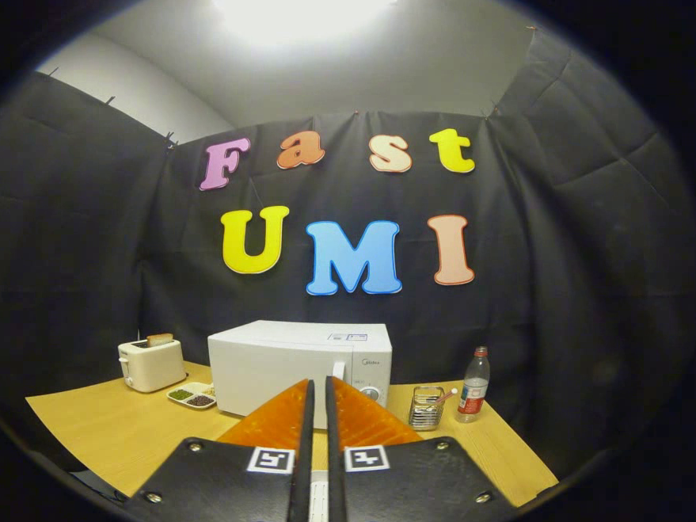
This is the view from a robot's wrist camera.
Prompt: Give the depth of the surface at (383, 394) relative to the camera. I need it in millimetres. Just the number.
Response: 430

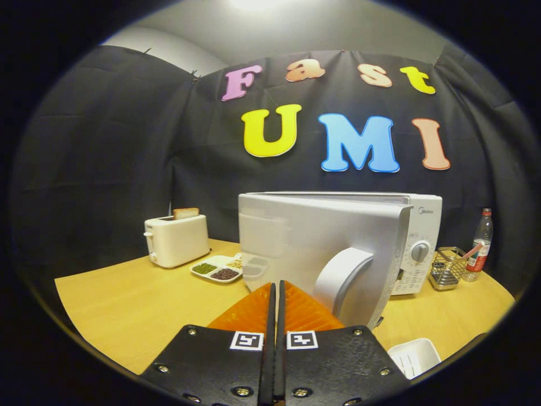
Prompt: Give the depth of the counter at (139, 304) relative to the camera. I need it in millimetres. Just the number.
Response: 251

